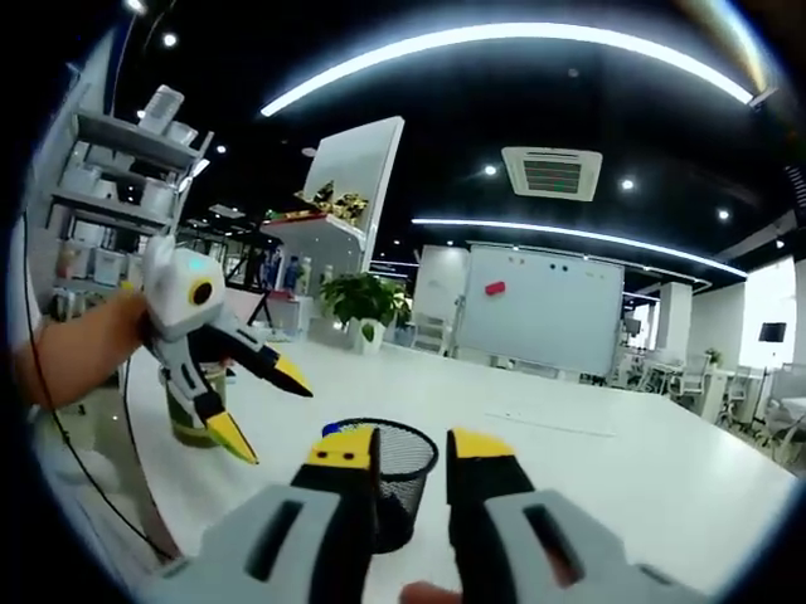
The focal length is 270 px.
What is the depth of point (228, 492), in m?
0.151
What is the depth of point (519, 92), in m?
1.753
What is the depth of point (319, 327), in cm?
114.3
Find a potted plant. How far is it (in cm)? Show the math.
Pixel: (362, 301)
Edges: (343, 322), (395, 288)
Apparent span = √((395 − 343)² + (322 − 288)²) = 62 px
True span ≈ 24.2 cm
Distance from the camera = focal length × true span ÷ apparent span = 270 × 24.2 ÷ 62 = 105.4 cm
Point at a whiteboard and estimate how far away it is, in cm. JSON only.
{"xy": [556, 315], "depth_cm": 124.7}
